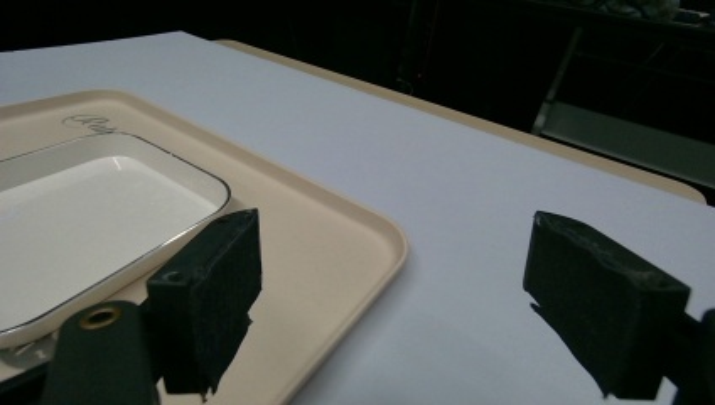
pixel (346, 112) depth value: 430 mm
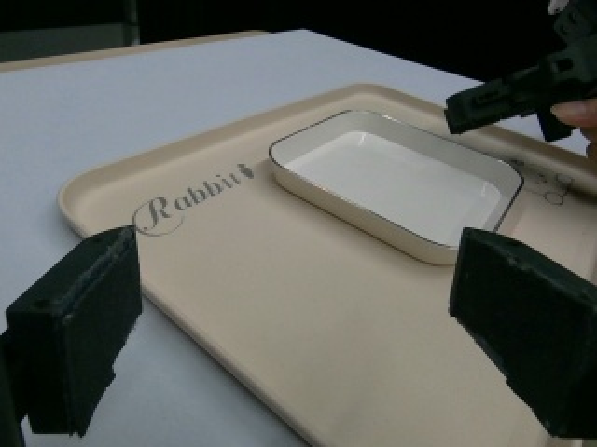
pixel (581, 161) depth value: 377 mm
